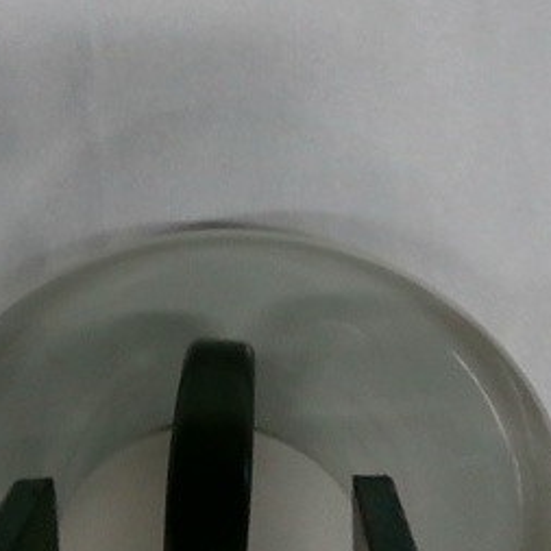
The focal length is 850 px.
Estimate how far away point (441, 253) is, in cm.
22.5
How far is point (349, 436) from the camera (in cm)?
23.0
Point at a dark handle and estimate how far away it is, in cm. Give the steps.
Location: (205, 462)
Edge pixels: (169, 466), (251, 471)
Apparent span = √((251 − 169)² + (471 − 466)²) = 82 px
Actual span ≈ 1.6 cm
Distance = focal length × actual span ÷ apparent span = 850 × 1.6 ÷ 82 = 16.6 cm
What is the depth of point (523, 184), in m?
0.22
